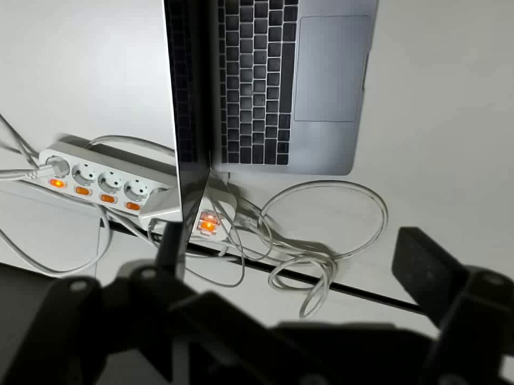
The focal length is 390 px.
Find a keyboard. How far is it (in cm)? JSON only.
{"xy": [258, 22], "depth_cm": 50.6}
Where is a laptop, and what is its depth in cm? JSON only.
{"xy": [289, 44], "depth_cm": 51.4}
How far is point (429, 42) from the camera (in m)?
0.494
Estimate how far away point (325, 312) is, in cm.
74.0
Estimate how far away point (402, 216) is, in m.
0.620
